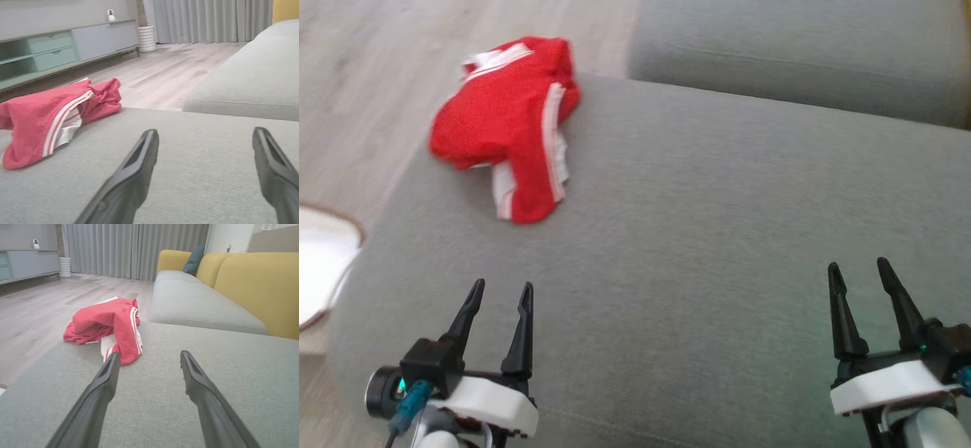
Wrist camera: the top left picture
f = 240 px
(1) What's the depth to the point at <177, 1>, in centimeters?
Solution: 391.6
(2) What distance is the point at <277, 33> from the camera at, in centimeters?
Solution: 145.3
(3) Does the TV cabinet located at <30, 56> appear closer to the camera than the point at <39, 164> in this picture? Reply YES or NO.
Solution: NO
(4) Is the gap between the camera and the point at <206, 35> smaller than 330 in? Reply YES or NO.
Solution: YES
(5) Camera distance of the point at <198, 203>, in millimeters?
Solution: 243
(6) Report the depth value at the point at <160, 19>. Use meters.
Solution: 4.231
